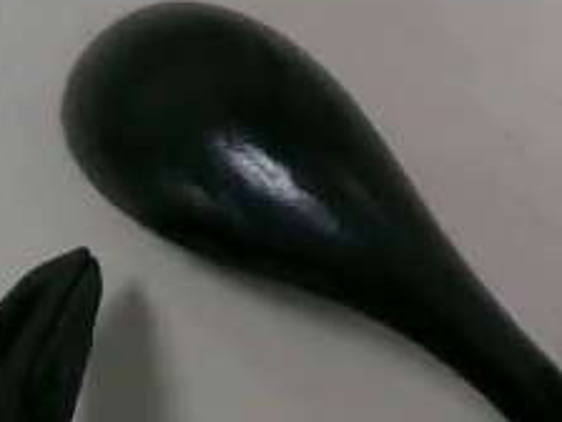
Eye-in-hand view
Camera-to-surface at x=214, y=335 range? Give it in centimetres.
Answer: 13.8 centimeters.
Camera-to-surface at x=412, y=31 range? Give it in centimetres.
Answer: 15.6 centimeters.
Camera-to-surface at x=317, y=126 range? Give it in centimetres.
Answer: 12.4 centimeters.
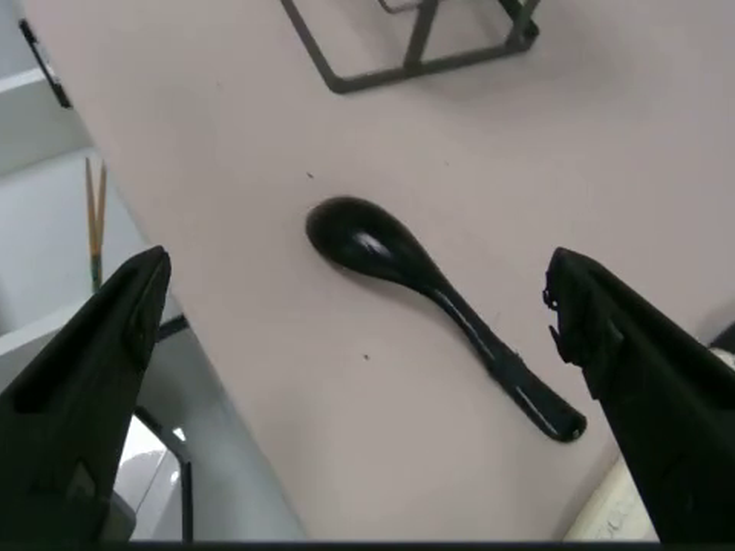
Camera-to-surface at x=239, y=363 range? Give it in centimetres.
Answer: 22.5 centimeters.
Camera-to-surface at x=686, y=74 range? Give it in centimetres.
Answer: 38.2 centimeters.
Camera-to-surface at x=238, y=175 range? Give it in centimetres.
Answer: 26.1 centimeters.
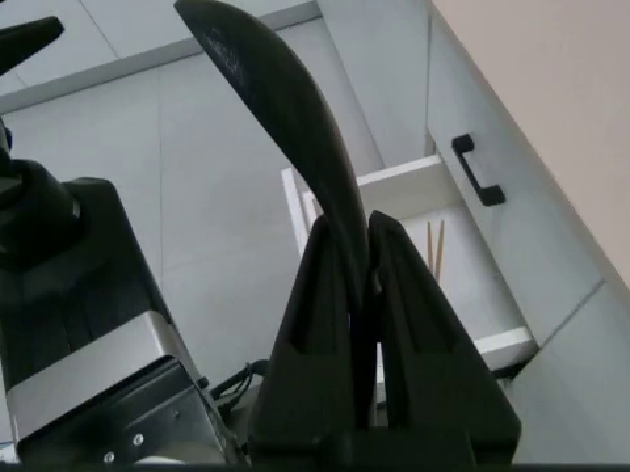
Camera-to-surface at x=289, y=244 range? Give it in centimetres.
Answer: 125.1 centimeters.
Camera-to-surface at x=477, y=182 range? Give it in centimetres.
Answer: 47.6 centimeters.
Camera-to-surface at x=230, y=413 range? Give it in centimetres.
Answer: 81.1 centimeters.
